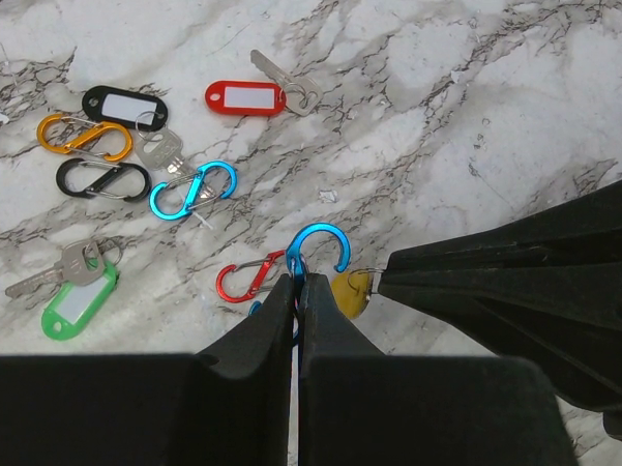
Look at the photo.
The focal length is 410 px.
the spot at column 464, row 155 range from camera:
26.5 centimeters.
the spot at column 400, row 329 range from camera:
24.6 centimeters.
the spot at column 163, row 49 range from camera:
24.8 centimeters.
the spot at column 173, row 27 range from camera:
25.1 centimeters.
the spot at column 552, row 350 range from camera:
11.7 centimeters.
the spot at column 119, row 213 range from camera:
23.4 centimeters.
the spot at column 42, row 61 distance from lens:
23.9 centimeters.
